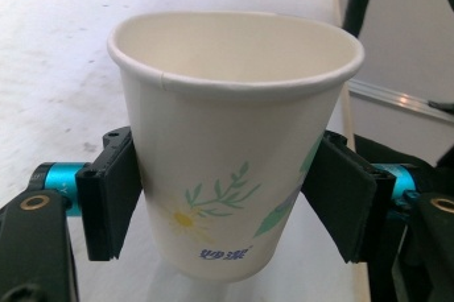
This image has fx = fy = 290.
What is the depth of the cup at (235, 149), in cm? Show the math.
Real size ~ 8.9 cm
Edge pixels: (235, 12), (235, 280)
Size in pixels = 280 - 12 = 268 px
Depth = focal length * real size / size in pixels = 290 * 8.9 / 268 = 9.6 cm
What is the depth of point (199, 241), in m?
0.08
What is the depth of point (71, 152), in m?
0.18
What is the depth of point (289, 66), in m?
0.10
